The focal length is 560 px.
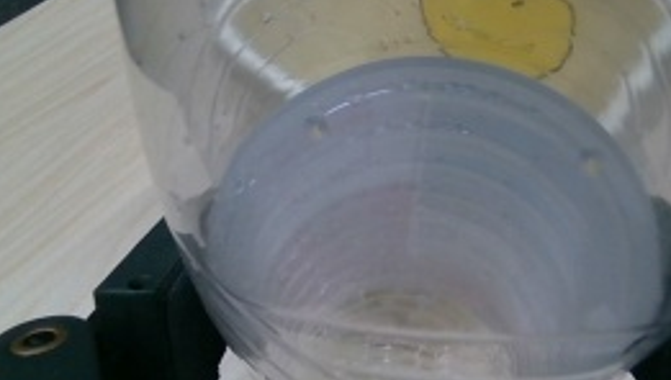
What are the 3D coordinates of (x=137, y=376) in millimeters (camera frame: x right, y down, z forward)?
(-25, 24, 72)

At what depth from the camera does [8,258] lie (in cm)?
33.9

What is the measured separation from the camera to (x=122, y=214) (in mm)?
351

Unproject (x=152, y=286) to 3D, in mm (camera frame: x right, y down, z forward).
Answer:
(-23, 12, 71)

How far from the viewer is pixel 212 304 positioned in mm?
82

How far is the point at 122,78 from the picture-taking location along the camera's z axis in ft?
1.375

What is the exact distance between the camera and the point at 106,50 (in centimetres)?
43.7

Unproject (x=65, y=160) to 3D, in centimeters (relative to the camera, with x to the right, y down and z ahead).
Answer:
(-17.6, -1.9, 37.8)

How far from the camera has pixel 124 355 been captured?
71 mm

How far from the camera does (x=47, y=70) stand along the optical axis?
427mm

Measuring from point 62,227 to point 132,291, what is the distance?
1.023 ft

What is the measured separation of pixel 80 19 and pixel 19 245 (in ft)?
0.676

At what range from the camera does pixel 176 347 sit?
2.86 inches

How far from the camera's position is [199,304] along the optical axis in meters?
0.080
